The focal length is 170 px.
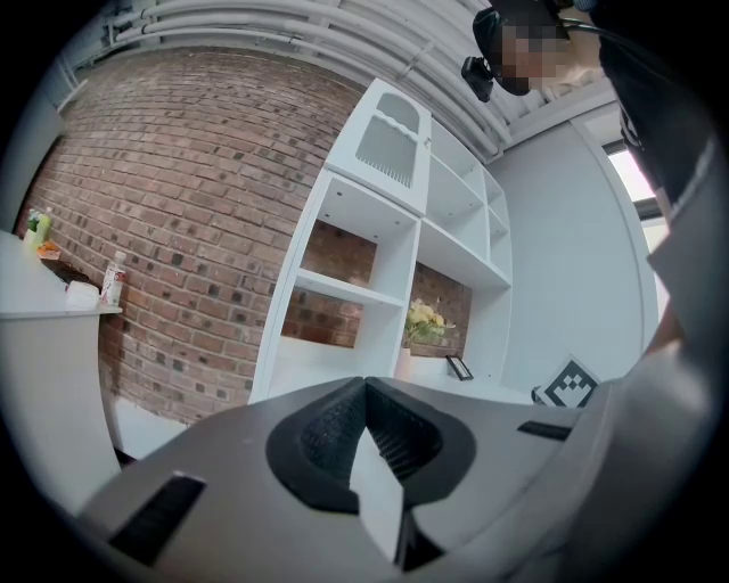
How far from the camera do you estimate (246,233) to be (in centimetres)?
52.1

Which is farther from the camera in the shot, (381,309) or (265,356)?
(381,309)

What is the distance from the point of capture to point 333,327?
64.1cm

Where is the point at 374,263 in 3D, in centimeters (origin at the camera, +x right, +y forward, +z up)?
(3.8, 62.2, 9.4)

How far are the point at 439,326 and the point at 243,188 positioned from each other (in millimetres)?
888

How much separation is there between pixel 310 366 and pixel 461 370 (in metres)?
0.715

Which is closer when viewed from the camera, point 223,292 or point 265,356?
point 265,356

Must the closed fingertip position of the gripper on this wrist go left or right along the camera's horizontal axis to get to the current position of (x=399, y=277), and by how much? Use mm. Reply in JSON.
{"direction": "right", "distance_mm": 87}

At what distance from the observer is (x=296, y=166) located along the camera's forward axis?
60.4 cm

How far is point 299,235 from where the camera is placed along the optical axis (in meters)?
0.312

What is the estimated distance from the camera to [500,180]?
1.183 m

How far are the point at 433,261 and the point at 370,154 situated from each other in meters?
0.492

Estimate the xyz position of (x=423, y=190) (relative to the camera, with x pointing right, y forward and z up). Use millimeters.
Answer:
(175, 449, 290)

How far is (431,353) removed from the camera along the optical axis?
0.865 metres

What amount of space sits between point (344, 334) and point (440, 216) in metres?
0.770

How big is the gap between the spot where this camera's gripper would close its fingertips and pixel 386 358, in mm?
316

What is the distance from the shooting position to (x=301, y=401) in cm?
7.0

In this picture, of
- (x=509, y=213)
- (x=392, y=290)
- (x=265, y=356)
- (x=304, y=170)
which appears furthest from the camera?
(x=509, y=213)

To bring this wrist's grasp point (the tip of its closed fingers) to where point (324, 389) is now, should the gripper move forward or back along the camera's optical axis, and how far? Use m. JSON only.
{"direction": "back", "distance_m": 0.025}

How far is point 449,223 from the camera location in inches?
33.16

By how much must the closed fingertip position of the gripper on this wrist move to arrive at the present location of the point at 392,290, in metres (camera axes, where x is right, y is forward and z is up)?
(0.071, 0.356, 0.049)

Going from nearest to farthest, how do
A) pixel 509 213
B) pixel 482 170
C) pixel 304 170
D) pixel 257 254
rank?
pixel 257 254 < pixel 304 170 < pixel 482 170 < pixel 509 213

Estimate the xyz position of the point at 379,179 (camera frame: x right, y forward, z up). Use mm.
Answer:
(41, 386, 276)

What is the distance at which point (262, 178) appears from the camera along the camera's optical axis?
544 millimetres

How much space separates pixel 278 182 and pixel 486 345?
1.233m

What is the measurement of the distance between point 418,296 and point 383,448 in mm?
805
